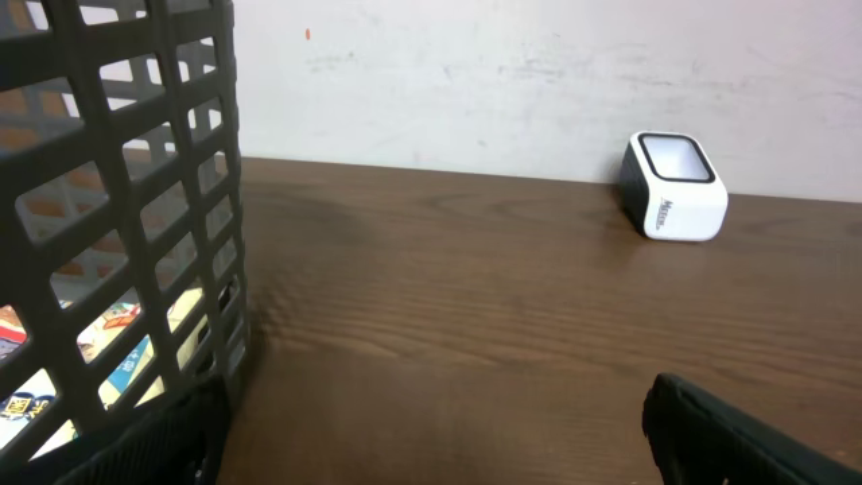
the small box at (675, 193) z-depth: 450 mm
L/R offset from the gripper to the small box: right 250 mm
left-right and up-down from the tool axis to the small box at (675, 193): right 250 mm / down 80 mm
